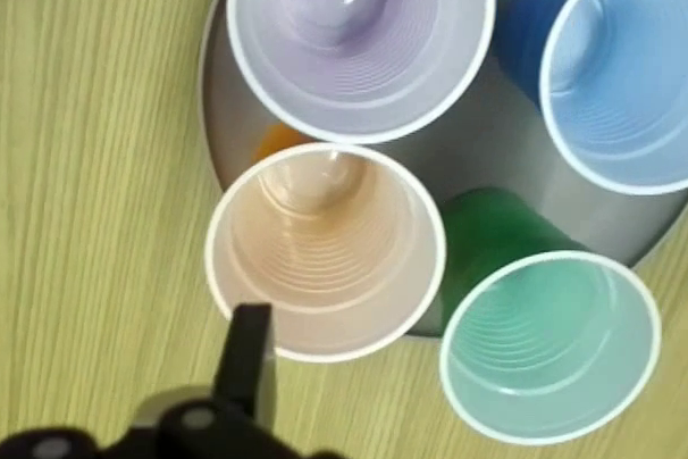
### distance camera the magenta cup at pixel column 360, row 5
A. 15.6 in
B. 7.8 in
A

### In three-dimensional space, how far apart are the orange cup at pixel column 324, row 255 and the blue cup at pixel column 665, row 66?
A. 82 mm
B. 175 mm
B

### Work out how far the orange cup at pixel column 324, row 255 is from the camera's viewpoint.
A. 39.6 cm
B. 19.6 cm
A

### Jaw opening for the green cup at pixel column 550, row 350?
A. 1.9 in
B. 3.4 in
B

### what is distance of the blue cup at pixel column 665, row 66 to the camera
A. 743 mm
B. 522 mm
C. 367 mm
C

